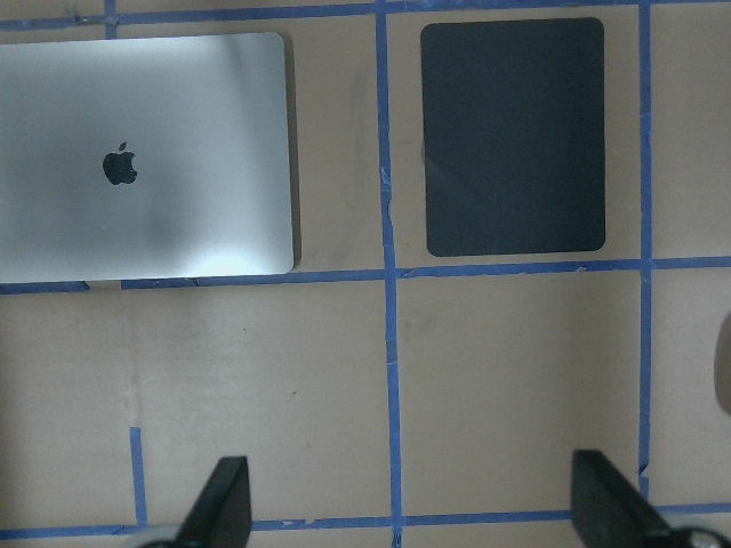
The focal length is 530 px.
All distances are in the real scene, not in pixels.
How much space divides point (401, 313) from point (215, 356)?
0.18 m

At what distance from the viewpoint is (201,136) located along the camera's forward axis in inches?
18.80

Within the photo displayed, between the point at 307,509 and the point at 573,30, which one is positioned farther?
the point at 307,509

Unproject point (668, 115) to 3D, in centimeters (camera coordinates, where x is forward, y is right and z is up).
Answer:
(48.5, 27.5, 14.5)

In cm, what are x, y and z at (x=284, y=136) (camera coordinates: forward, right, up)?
(47.8, -7.5, 12.4)

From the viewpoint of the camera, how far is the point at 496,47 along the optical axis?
47.7cm

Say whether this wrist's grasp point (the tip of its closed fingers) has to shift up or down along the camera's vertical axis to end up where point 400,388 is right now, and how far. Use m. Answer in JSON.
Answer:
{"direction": "down", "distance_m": 0.051}

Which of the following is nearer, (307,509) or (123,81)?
(123,81)

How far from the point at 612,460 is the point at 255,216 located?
41.1cm

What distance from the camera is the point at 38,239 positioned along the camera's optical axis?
0.48 metres

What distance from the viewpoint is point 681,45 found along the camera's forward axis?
0.48 m

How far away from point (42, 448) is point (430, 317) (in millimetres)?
391

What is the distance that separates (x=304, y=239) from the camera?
492 mm

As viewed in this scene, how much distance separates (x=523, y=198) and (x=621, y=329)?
156mm

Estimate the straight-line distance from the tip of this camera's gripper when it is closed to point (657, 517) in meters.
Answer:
0.07

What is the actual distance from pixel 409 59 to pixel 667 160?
0.26 metres

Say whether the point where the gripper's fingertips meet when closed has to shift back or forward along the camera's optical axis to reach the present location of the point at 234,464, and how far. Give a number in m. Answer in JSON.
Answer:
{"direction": "back", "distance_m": 0.020}

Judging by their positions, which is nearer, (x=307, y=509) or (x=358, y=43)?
(x=358, y=43)

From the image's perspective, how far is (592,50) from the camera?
0.48 m

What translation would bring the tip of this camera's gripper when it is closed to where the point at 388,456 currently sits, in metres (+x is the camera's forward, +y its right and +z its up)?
(0.349, 0.008, -0.117)

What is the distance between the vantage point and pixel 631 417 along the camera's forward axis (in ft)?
1.66

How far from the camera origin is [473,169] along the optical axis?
1.593 feet

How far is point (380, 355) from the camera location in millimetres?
501

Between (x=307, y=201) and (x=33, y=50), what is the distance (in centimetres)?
27.8

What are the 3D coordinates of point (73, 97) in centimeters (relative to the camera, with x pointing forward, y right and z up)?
(47.4, -26.4, 15.8)
